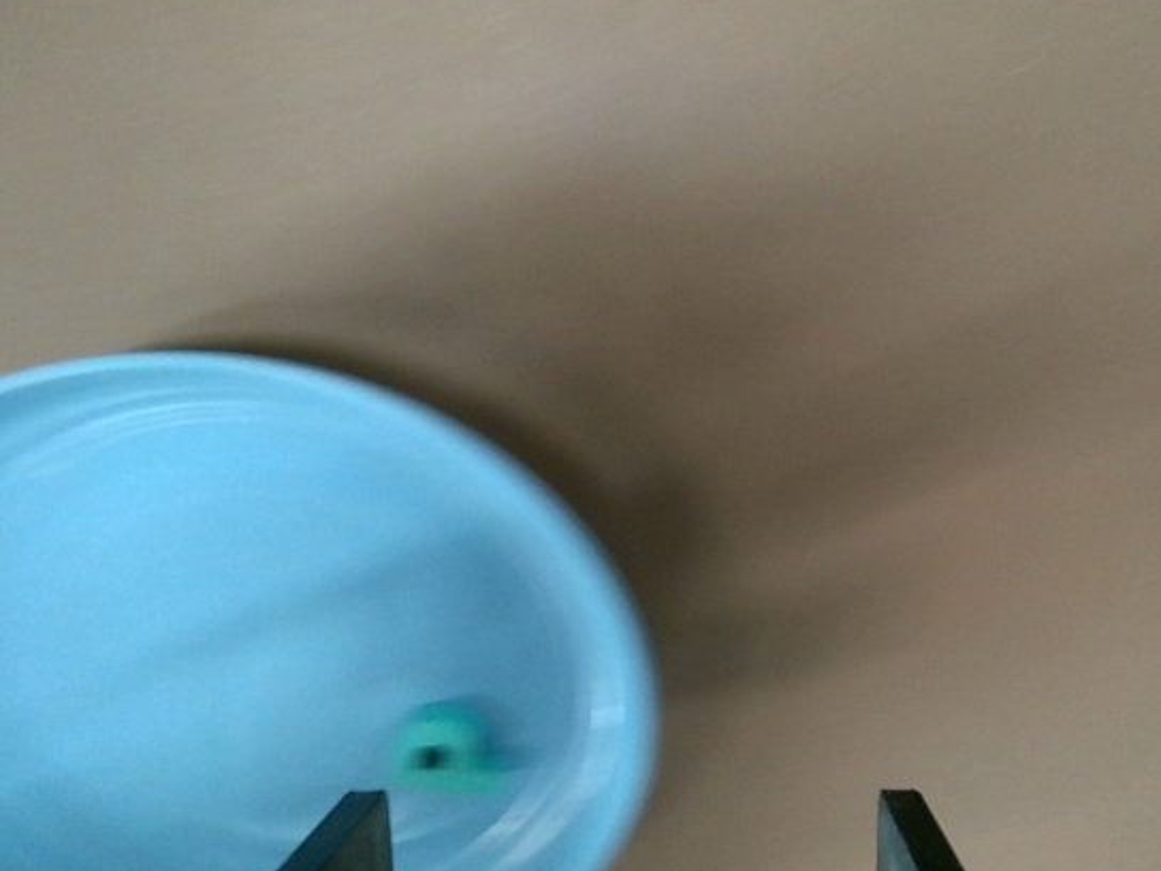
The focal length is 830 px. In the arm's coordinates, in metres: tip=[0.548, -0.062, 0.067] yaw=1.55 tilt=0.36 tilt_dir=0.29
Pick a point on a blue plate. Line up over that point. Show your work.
Blue plate: at (287, 592)
Going straight down, the gripper lands at: (625, 663)
Error right in the image ≈ -0.085 m
Error up in the image ≈ 0.016 m
Image right, in the arm's axes = (cos(yaw), sin(yaw)) = (cos(1.55), sin(1.55)) = (0.021, 1.000)
Image up, in the arm's axes = (-sin(yaw), cos(yaw)) = (-1.000, 0.021)
Move = error right · image right + error up · image up = -0.085 · (0.021, 1.000) + 0.016 · (-1.000, 0.021) = (-0.018, -0.085) m
Goal = tip + move = (0.548, -0.062) + (-0.018, -0.085) = (0.530, -0.147) m
Distance to move = √((-0.018)² + (-0.085)²) = 0.087 m
Lined up to begin with (within 0.02 m)? 0.087 ≥ 0.02, so no
